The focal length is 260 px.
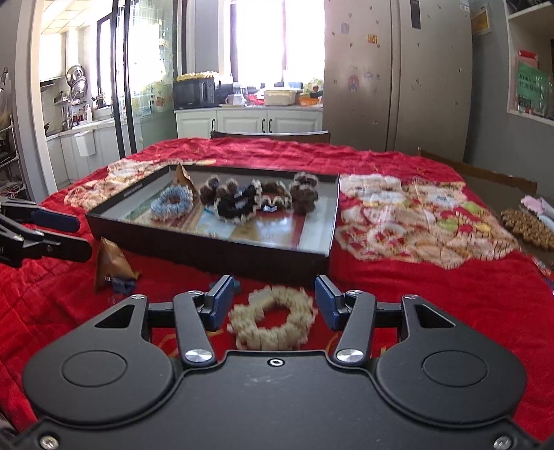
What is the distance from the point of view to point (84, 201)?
41.8cm

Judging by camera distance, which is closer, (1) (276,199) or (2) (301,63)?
(1) (276,199)

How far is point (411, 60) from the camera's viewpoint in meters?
1.103

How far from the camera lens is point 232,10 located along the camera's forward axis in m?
1.925

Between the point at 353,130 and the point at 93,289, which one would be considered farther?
the point at 353,130

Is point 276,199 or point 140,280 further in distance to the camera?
point 276,199

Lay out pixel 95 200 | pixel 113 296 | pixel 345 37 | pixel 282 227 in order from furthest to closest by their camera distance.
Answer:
pixel 345 37
pixel 95 200
pixel 282 227
pixel 113 296

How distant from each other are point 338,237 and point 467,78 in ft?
4.956

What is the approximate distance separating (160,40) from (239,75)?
0.878 m

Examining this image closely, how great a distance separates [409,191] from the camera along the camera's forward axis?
17.22 inches

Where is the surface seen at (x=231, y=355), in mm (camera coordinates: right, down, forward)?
(-11, 34, 57)

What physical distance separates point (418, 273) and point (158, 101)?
2473mm

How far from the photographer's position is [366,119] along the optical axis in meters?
1.353

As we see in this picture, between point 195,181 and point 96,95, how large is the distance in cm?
389.0

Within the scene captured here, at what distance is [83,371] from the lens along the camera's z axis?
0.039 m

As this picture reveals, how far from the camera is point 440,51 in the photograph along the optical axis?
1006 millimetres

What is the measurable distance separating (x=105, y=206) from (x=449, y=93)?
163.7 cm

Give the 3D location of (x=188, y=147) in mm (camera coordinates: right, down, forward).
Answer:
(-262, -211, 727)

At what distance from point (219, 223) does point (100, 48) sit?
4.149 m

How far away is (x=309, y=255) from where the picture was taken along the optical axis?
214 mm

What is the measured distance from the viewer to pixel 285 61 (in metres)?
2.052

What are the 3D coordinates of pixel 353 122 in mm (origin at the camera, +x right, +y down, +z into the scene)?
(452, -555, 1386)

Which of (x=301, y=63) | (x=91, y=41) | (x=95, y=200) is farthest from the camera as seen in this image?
(x=91, y=41)
